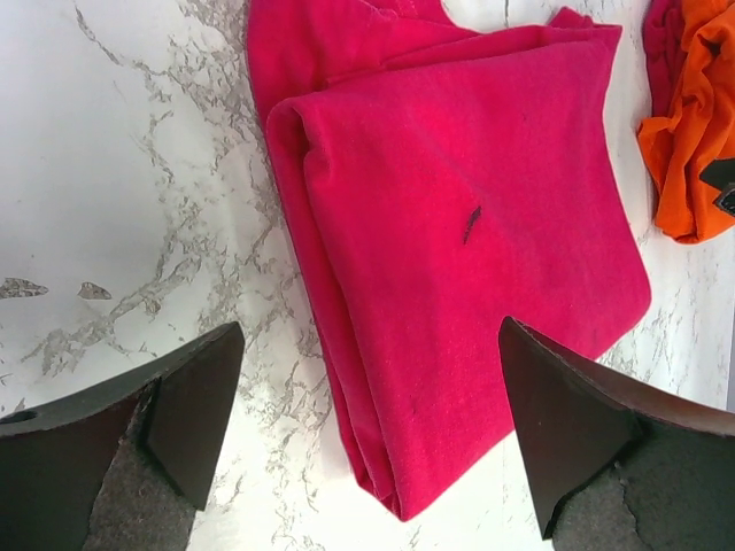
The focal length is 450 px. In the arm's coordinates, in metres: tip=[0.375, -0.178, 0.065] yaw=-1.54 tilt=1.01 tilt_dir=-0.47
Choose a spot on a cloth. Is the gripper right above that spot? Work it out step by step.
Cloth: pixel (664, 20)
Going straight down, the gripper lands at: (316, 322)
Offset right in the image ≈ 0.325 m
Offset up in the image ≈ 0.217 m
Image right, in the arm's axes = (cos(yaw), sin(yaw)) = (cos(-1.54), sin(-1.54)) = (0.031, -1.000)
Image up, in the arm's axes = (-sin(yaw), cos(yaw)) = (1.000, 0.031)
Move = offset right × image right + offset up × image up = 0.325 × (0.031, -1.000) + 0.217 × (1.000, 0.031) = (0.227, -0.318) m
Target = tip + move = (0.375, -0.178) + (0.227, -0.318) = (0.602, -0.496) m
Distance to move = √(0.227² + (-0.318)²) = 0.391 m
Lined up (within 0.02 m)? 0.391 ≥ 0.02, so no
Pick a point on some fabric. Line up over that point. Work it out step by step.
Fabric: pixel (438, 149)
Going straight down, the gripper lands at: (316, 322)
Offset right in the image ≈ 0.050 m
Offset up in the image ≈ 0.070 m
Image right, in the arm's axes = (cos(yaw), sin(yaw)) = (cos(-1.54), sin(-1.54)) = (0.031, -1.000)
Image up, in the arm's axes = (-sin(yaw), cos(yaw)) = (1.000, 0.031)
Move = offset right × image right + offset up × image up = 0.050 × (0.031, -1.000) + 0.070 × (1.000, 0.031) = (0.072, -0.048) m
Target = tip + move = (0.375, -0.178) + (0.072, -0.048) = (0.447, -0.226) m
Distance to move = √(0.072² + (-0.048)²) = 0.087 m
Lined up to begin with (within 0.02 m)? 0.087 ≥ 0.02, so no
